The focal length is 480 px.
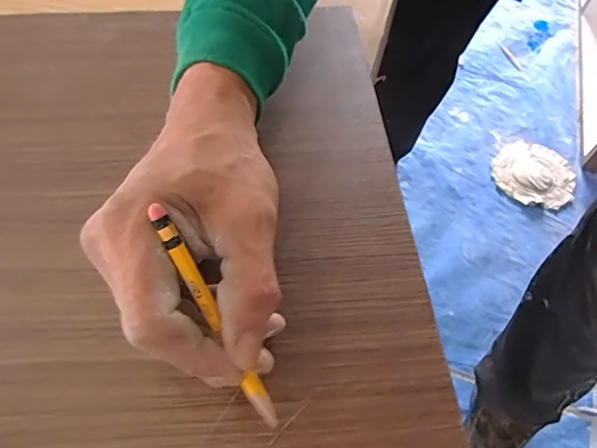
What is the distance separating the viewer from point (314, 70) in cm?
38.0

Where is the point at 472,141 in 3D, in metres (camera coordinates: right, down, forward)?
(0.438, -0.207, 1.248)

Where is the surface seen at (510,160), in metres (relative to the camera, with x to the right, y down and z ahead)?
(0.515, -0.154, 1.205)

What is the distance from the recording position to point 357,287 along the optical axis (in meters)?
0.286

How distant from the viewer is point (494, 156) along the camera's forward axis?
1.222m

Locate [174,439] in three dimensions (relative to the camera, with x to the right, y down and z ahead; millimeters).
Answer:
(-61, 106, 233)

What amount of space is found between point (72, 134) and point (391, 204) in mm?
225

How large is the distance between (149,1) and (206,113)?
0.299 meters

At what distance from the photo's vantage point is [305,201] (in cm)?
31.2

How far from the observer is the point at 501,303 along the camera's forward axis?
101.0 centimetres

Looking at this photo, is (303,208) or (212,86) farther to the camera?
(303,208)

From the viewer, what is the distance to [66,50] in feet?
1.245

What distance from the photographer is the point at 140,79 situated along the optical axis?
36.6cm

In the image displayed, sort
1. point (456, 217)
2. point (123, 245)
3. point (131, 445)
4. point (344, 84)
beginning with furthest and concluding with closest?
point (456, 217) → point (344, 84) → point (131, 445) → point (123, 245)

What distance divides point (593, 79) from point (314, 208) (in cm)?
152.8

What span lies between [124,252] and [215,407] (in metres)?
0.097

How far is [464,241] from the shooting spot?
43.43 inches

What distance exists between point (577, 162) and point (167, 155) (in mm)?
1254

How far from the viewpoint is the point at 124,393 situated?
24.2cm

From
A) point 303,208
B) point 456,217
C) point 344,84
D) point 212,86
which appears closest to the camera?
point 212,86

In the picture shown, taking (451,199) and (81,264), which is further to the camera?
(451,199)

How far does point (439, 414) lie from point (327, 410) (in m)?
0.057

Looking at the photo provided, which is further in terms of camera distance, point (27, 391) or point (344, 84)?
point (344, 84)
